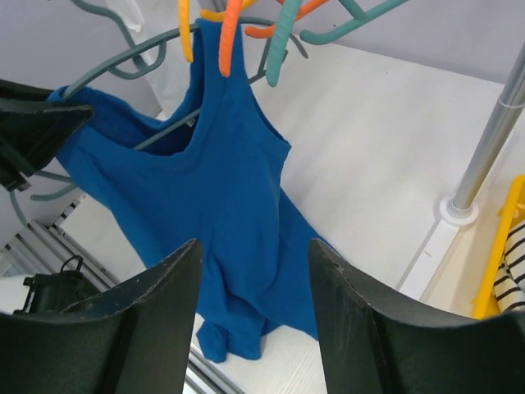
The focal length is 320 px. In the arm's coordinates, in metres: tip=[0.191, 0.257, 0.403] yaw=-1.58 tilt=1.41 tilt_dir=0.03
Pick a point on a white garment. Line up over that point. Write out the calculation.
White garment: at (509, 283)
Spot straight below the gripper: (317, 343)
Error right in the image ≈ 0.262 m
Error up in the image ≈ 0.061 m
Image right, in the arm's axes = (cos(yaw), sin(yaw)) = (cos(-1.58), sin(-1.58)) = (-0.009, -1.000)
Image up, in the arm's axes = (-sin(yaw), cos(yaw)) = (1.000, -0.009)
Move = error right × image right + error up × image up = 0.262 × (-0.009, -1.000) + 0.061 × (1.000, -0.009) = (0.059, -0.263) m
Goal = tip + move = (0.191, 0.257) + (0.059, -0.263) = (0.250, -0.006) m
Distance to move = √(0.059² + (-0.263)²) = 0.270 m
Lined up before the move (within 0.02 m)? 0.270 ≥ 0.02, so no
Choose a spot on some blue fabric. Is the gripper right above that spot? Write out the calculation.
Blue fabric: at (205, 182)
Spot straight below the gripper: (317, 343)
Error right in the image ≈ -0.109 m
Error up in the image ≈ 0.164 m
Image right, in the arm's axes = (cos(yaw), sin(yaw)) = (cos(-1.58), sin(-1.58)) = (-0.009, -1.000)
Image up, in the arm's axes = (-sin(yaw), cos(yaw)) = (1.000, -0.009)
Move = error right × image right + error up × image up = -0.109 × (-0.009, -1.000) + 0.164 × (1.000, -0.009) = (0.165, 0.108) m
Goal = tip + move = (0.191, 0.257) + (0.165, 0.108) = (0.356, 0.365) m
Distance to move = √(0.165² + 0.108²) = 0.197 m
Lined up (within 0.02 m)? 0.197 ≥ 0.02, so no
